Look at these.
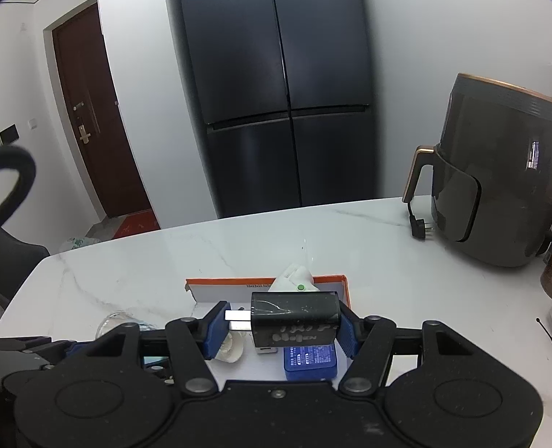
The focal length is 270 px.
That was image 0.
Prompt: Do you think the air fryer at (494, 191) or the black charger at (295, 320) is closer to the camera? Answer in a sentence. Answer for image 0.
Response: The air fryer at (494, 191) and the black charger at (295, 320) differ in depth, and the closer of them is the black charger.

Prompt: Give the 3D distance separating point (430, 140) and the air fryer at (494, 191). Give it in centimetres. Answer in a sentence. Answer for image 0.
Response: A string stretched from point (430, 140) to the air fryer at (494, 191) would measure 67.5 centimeters.

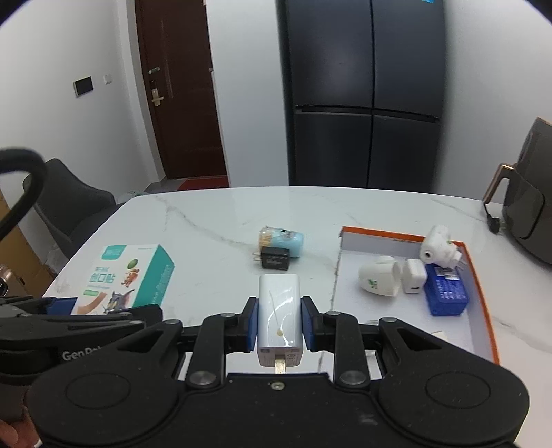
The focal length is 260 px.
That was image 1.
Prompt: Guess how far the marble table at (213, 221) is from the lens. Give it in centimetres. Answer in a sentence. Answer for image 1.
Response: The photo places the marble table at (213, 221) at a depth of 56.0 centimeters.

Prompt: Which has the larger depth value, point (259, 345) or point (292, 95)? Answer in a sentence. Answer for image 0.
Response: Between point (259, 345) and point (292, 95), the more distant from the lens is point (292, 95).

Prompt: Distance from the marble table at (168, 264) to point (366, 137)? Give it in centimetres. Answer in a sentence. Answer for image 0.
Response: The distance of point (366, 137) from the marble table at (168, 264) is about 113.8 centimeters.

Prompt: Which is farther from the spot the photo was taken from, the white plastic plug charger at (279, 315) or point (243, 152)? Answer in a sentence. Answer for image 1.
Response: Of the two, the white plastic plug charger at (279, 315) and point (243, 152), the farther is point (243, 152).

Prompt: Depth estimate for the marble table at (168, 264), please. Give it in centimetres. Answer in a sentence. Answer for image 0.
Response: The marble table at (168, 264) is at a depth of 50.2 centimeters.

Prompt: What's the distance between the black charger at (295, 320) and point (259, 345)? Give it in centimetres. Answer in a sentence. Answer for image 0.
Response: The distance separating the black charger at (295, 320) and point (259, 345) is roughly 2.4 centimeters.

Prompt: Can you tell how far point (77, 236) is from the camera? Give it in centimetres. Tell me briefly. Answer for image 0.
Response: The camera depth at point (77, 236) is 196.0 centimeters.

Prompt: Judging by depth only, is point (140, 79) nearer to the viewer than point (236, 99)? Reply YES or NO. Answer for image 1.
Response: NO

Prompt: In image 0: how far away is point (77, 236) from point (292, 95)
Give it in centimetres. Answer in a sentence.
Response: A straight line from point (292, 95) to point (77, 236) would be 213.2 centimeters long.

